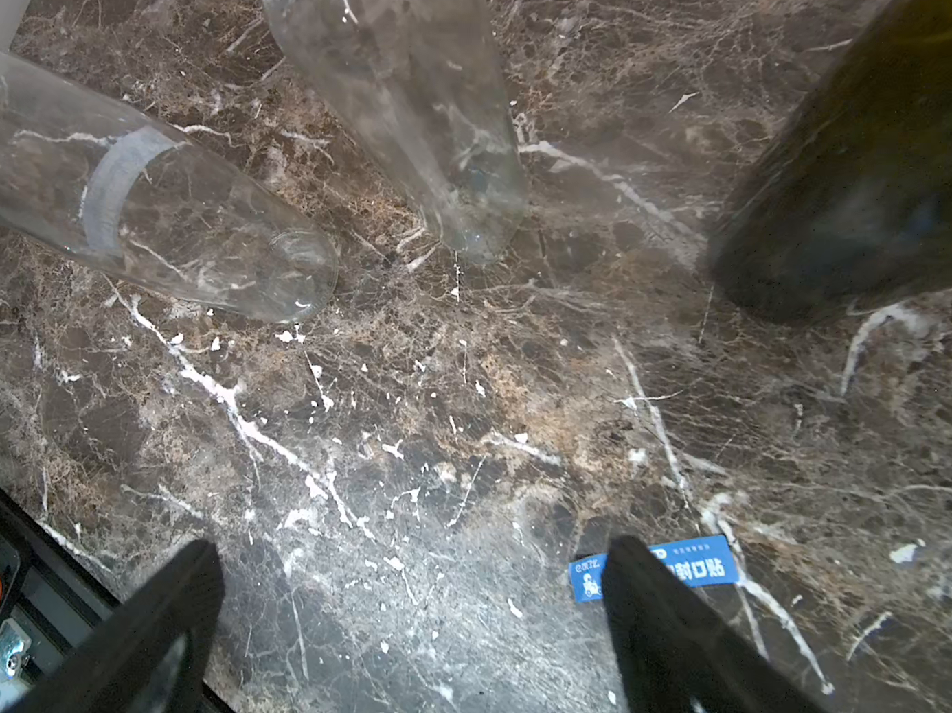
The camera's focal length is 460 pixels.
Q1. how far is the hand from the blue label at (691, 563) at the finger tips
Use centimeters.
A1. 21.1

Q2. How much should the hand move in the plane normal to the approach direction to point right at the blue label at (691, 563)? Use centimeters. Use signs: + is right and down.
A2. 14.0, 12.8

